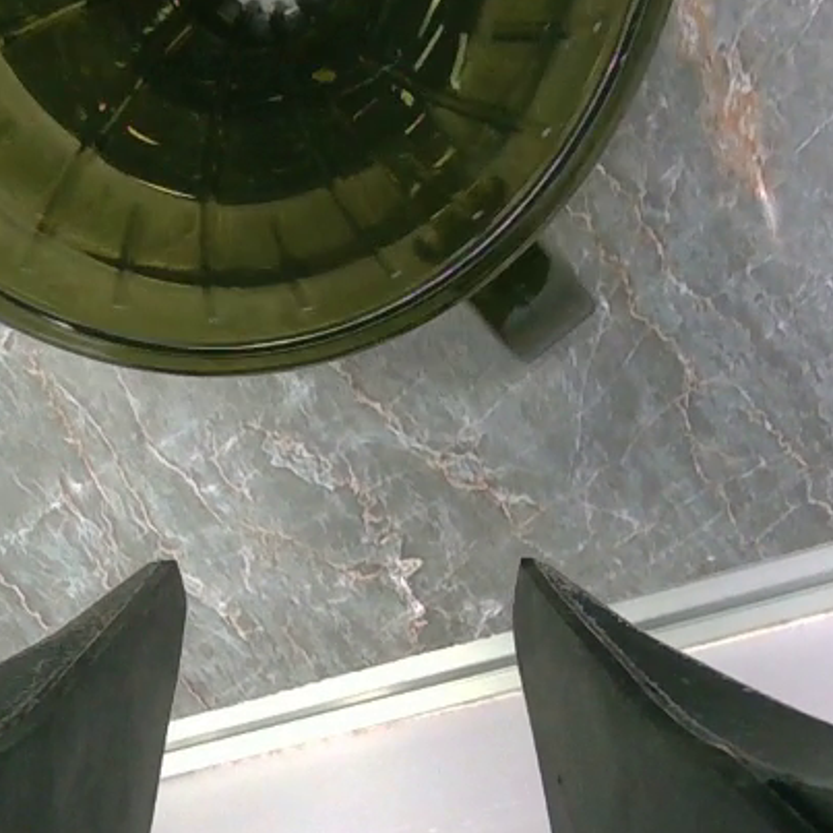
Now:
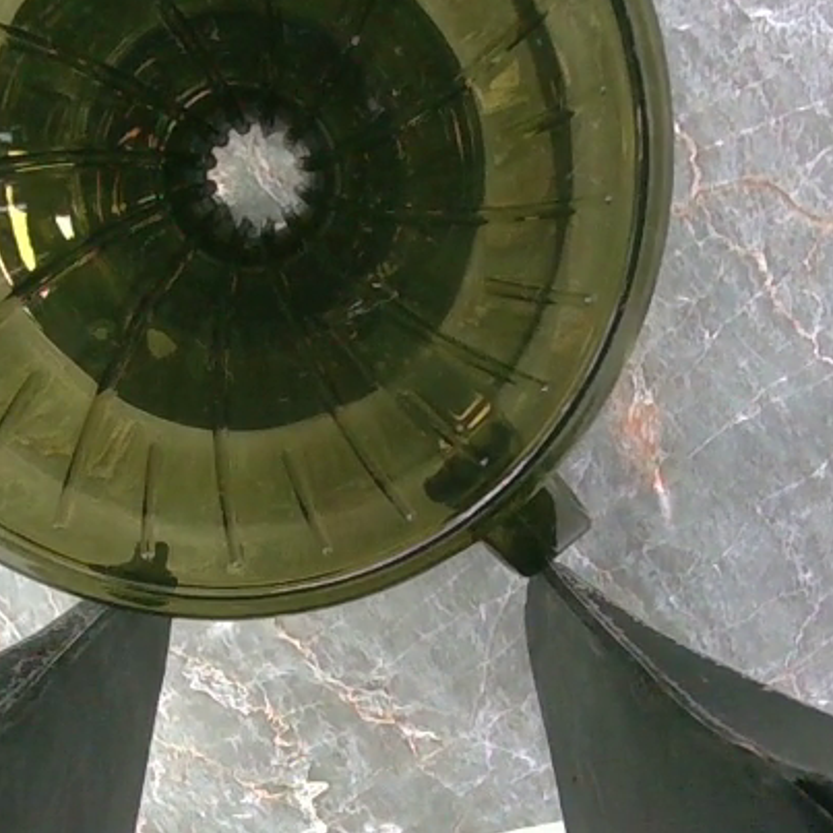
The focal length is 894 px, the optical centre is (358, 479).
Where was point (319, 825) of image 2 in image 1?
[416, 606]
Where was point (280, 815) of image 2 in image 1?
[375, 597]
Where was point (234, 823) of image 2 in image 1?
[329, 609]
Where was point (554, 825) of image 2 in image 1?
[663, 592]
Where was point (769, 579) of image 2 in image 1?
out of view
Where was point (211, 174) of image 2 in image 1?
out of view
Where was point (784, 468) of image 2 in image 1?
out of view
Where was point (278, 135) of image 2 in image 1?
out of view
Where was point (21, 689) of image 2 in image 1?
on the gripper
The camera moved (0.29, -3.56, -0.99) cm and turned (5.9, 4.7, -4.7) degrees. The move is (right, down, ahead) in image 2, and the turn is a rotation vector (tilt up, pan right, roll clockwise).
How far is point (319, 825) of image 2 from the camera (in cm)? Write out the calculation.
Same point in image 1: (416, 606)
Lens distortion: small
Without the rotation = (416, 606) rotated by (-5.9, -4.7, 4.7) degrees = (328, 703)
Shift in y = 703 - 825 = -122 px
Pixels from centre = 703 - 479 = 224 px
Depth = (focal length · move down - pixels from centre · move ahead) / shift = (894 · (-3.56) - 224 · (-0.99)) / (-122) = (-3182.64 - (-221.76)) / (-122) = -2960.88 / (-122) = 24.3 cm
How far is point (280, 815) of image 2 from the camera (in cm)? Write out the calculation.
Same point in image 1: (375, 597)
Lens distortion: small
Without the rotation = (375, 597) rotated by (-5.9, -4.7, 4.7) degrees = (287, 691)
Shift in y = 691 - 815 = -124 px
Pixels from centre = 691 - 479 = 212 px
Depth = (focal length · move down - pixels from centre · move ahead) / shift = (894 · (-3.56) - 212 · (-0.99)) / (-124) = (-3182.64 - (-209.88)) / (-124) = -2972.76 / (-124) = 24.0 cm
